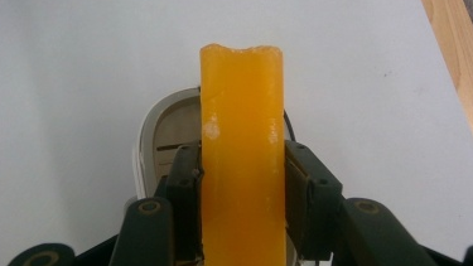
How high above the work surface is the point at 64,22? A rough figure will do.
Around 0.00 m.
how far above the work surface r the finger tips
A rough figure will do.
Around 0.09 m.
